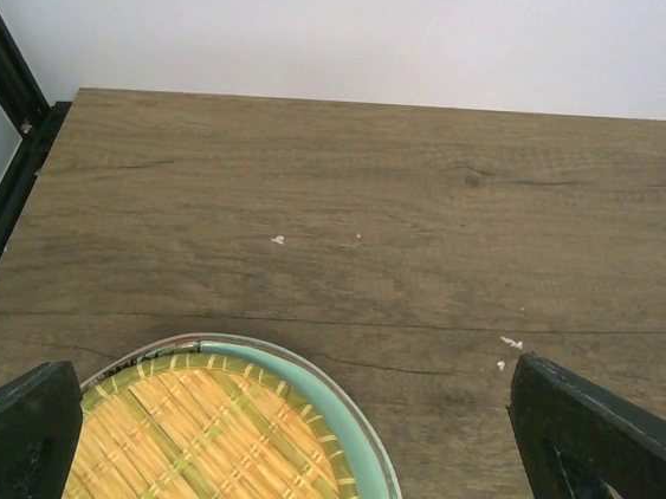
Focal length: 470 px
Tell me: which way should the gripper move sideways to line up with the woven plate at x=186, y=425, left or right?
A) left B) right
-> A
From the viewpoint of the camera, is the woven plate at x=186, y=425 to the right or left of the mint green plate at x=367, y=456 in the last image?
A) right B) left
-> B
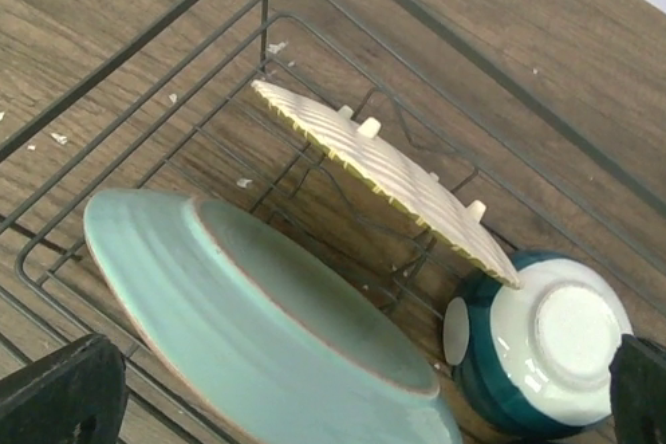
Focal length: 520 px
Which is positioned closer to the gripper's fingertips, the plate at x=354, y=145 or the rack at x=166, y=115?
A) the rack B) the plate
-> B
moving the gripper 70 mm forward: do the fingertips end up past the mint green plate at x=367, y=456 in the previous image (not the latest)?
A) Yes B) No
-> B
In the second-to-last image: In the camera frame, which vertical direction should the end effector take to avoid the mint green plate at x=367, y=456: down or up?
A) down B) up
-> B
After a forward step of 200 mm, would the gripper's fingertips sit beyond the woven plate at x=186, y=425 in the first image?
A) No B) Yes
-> B
